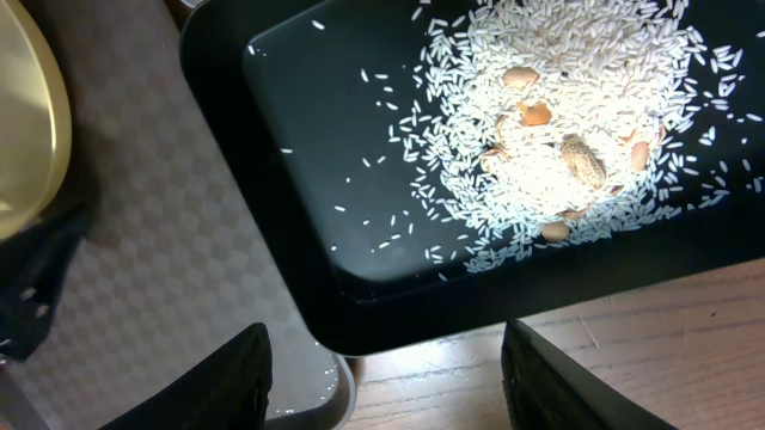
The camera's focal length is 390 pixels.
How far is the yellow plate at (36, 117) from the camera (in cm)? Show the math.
Real size ≈ 11.7 cm
Opposite edges: (35, 25), (35, 215)
Size in pixels = 215 - 25 = 190 px
Distance from the camera = focal length · real size / size in pixels = 390 · 11.7 / 190 = 24.0 cm
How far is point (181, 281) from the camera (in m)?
0.261
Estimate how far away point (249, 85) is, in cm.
21.3
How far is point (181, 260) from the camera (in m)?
0.256
